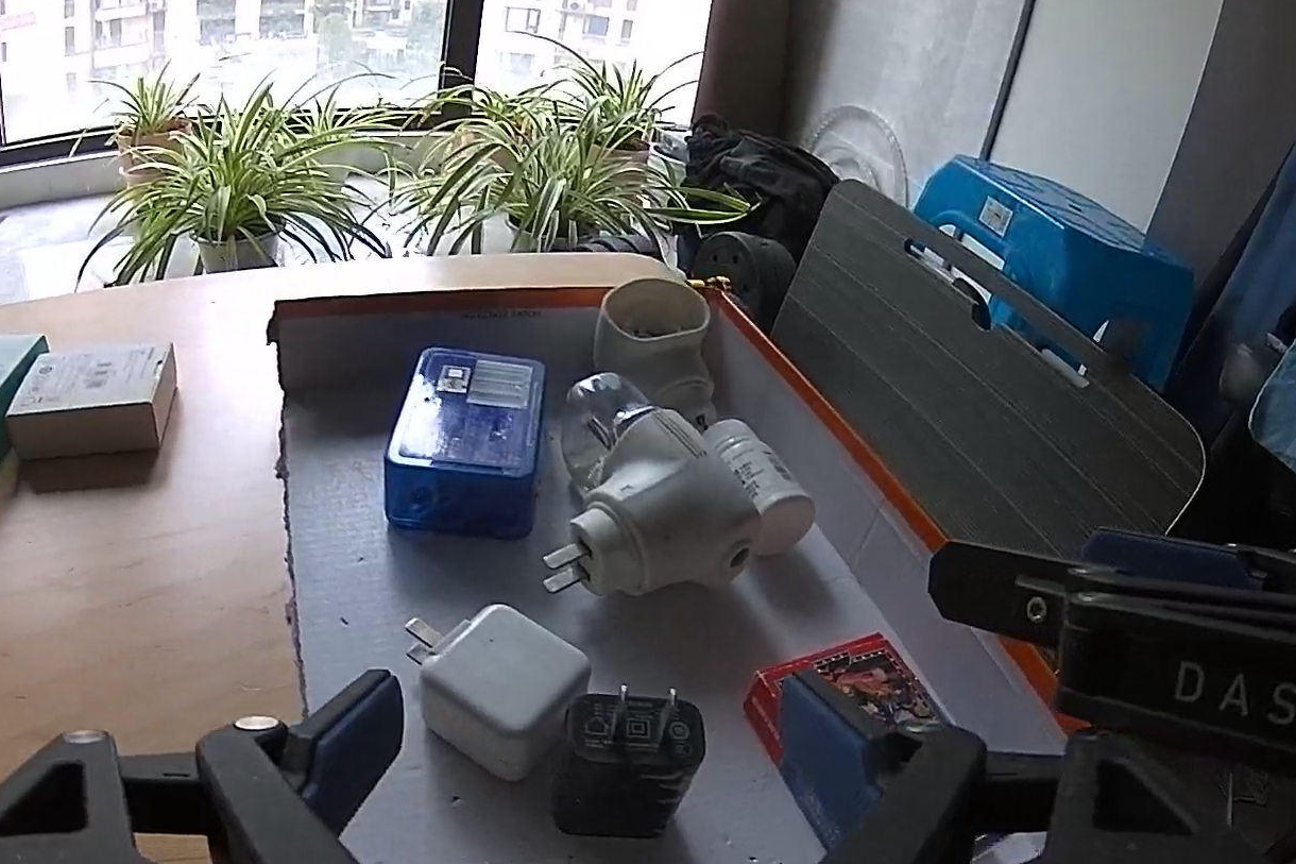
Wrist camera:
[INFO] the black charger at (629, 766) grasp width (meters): 0.035
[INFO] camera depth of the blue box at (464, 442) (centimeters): 29.3
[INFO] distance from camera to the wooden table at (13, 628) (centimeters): 23.0
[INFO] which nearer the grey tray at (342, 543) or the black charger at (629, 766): black charger
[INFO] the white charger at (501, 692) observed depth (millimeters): 217
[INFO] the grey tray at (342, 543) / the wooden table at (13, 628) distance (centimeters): 13.5
